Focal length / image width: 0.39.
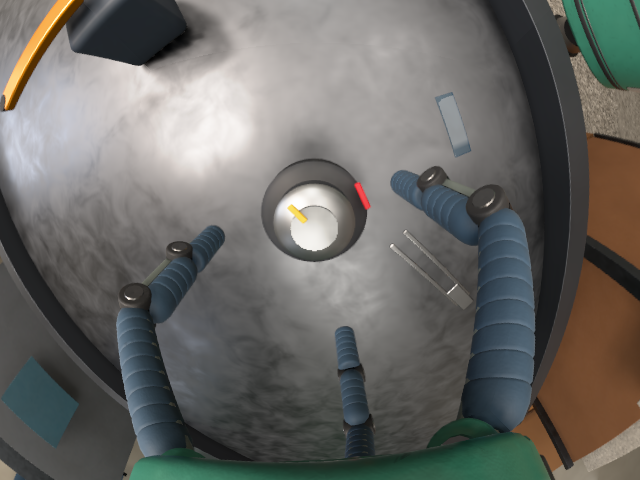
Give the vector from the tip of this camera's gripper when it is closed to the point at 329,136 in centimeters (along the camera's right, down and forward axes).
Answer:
(1.0, -12.1, 8.3)

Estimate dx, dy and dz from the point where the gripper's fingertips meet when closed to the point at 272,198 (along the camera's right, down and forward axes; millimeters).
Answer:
(-47, -53, 77)

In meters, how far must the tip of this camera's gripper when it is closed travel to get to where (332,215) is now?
0.060

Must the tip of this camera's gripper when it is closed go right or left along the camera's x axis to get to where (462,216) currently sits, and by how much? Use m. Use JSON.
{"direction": "right", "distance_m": 0.047}

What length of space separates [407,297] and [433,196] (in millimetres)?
277

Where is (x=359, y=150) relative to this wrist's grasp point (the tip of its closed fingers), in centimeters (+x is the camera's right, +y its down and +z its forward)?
(4.2, -10.8, 8.9)

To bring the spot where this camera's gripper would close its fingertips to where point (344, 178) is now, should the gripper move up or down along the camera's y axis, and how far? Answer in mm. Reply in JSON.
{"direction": "up", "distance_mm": 71}

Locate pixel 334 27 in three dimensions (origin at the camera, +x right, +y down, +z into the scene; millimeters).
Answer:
(15, -223, 198)

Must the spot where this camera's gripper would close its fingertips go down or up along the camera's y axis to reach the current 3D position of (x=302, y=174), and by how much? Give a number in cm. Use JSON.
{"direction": "up", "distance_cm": 7.4}

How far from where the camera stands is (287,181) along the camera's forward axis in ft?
0.777

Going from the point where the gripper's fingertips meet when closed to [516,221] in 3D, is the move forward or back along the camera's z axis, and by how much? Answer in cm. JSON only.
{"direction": "back", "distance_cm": 11.0}

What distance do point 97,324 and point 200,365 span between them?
0.258 meters

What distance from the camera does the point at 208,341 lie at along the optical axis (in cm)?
37.0

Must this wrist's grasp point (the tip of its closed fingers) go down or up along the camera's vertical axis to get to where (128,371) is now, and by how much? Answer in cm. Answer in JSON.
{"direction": "down", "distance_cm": 2.7}

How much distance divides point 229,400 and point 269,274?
0.367m

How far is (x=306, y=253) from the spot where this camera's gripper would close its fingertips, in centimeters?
7.1

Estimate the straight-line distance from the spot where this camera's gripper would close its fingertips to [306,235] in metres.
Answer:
0.059

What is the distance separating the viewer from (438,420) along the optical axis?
54.9 centimetres

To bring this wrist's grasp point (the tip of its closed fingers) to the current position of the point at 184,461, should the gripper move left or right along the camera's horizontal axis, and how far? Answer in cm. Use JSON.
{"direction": "left", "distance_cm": 1.8}

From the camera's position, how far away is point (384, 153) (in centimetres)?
25.8
